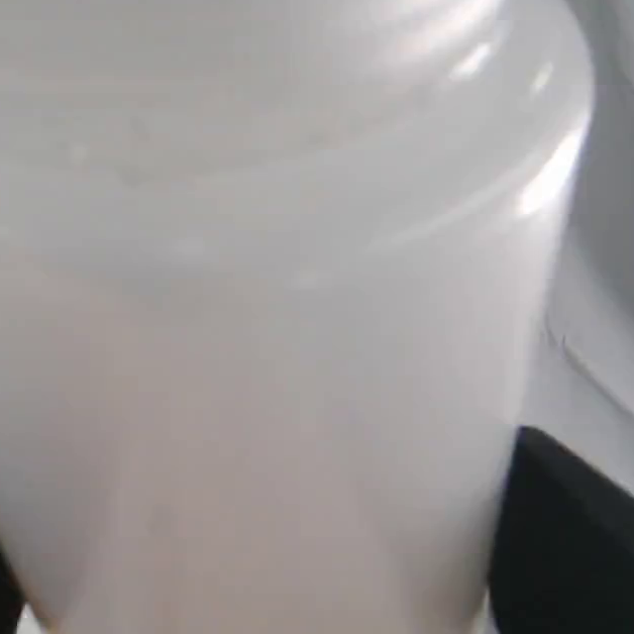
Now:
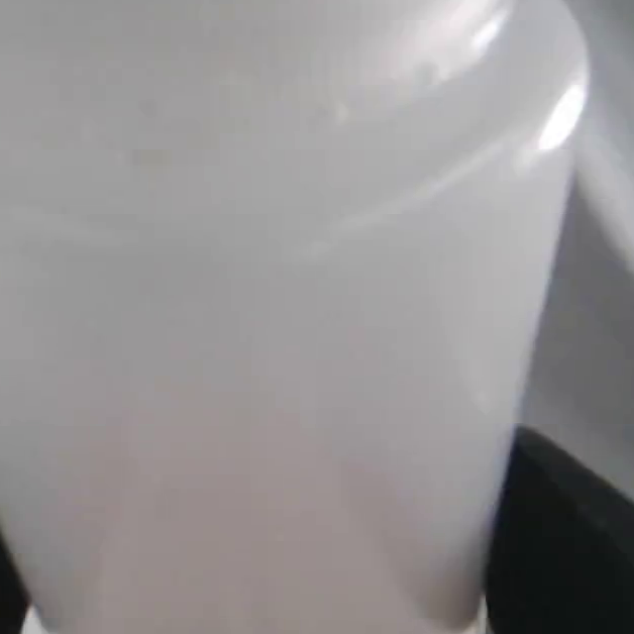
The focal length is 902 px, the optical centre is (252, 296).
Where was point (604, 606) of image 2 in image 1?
on the gripper
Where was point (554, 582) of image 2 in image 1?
on the gripper
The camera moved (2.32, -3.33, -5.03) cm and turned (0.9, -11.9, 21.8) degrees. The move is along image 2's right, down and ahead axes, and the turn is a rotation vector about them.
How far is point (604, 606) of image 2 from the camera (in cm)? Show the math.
Same point in image 1: it moves with the camera, so can't triangulate
Depth by eye ≈ 8.4 cm
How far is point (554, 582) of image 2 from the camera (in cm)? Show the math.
Same point in image 1: it moves with the camera, so can't triangulate
Depth by eye ≈ 9.6 cm
